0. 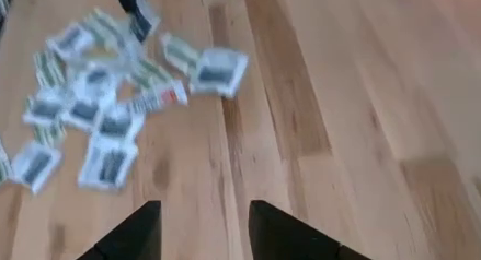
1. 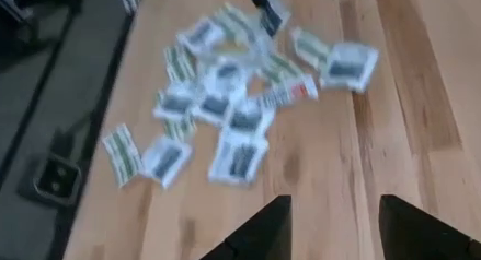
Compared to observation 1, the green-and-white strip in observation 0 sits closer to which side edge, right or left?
left
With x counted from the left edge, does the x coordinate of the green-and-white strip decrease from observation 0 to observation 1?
no
